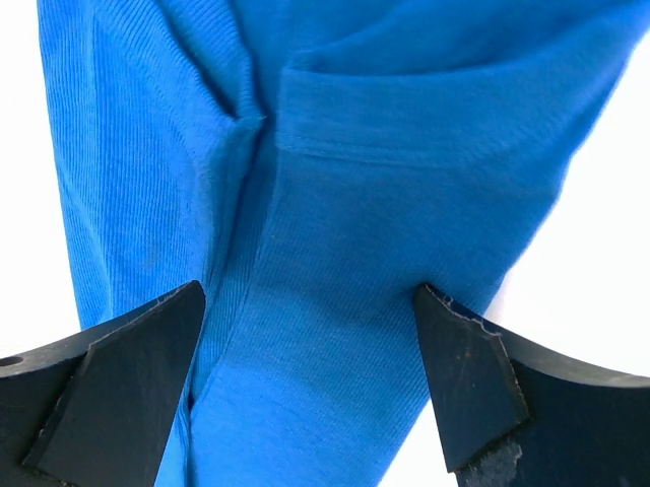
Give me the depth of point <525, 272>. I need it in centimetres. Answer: 13.5 centimetres
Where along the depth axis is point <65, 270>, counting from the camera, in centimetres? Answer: 20.8 centimetres
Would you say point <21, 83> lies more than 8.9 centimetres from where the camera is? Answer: yes
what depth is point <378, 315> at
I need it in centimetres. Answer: 15.7 centimetres
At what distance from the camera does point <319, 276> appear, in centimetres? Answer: 15.4 centimetres
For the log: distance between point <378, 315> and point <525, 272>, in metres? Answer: 0.055 metres
